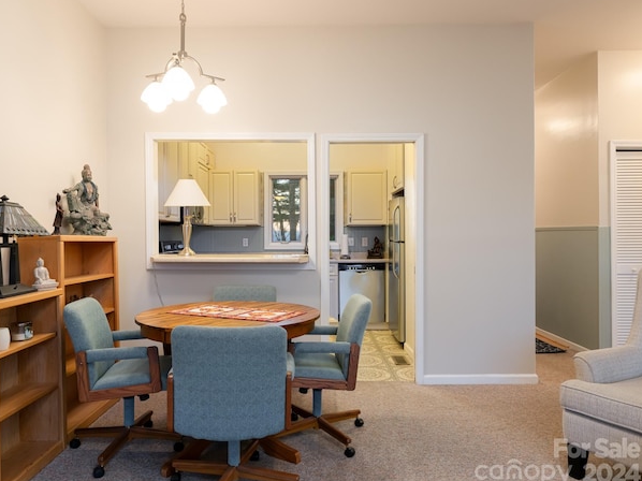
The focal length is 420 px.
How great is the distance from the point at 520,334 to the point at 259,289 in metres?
2.12

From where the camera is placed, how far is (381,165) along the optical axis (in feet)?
18.9

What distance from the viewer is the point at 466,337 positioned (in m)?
3.38

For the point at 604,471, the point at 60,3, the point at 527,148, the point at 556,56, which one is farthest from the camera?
the point at 556,56

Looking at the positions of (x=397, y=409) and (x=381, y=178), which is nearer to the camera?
(x=397, y=409)

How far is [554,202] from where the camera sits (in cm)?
479

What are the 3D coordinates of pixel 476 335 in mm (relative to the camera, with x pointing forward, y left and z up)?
(3375, -1257, -771)

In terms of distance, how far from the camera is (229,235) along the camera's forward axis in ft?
19.2

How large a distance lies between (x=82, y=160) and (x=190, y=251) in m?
1.04

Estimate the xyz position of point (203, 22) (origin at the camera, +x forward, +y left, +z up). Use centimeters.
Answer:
(330, 93, 172)

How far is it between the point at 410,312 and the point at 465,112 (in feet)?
6.12

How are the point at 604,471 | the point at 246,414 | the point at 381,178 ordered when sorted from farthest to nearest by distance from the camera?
the point at 381,178 > the point at 604,471 > the point at 246,414

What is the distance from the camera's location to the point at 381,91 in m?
3.39

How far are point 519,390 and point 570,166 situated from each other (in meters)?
2.55

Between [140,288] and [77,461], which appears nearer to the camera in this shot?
[77,461]

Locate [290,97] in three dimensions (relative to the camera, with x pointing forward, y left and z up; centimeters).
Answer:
(338, 25, 116)

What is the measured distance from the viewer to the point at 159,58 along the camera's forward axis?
3.39 m

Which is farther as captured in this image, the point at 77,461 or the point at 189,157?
the point at 189,157

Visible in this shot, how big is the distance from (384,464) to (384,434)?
1.10 feet

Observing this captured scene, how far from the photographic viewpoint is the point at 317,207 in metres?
3.39

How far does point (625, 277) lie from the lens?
4013 millimetres

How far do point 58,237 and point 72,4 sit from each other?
5.81 ft

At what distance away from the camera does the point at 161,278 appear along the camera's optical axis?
3.40m
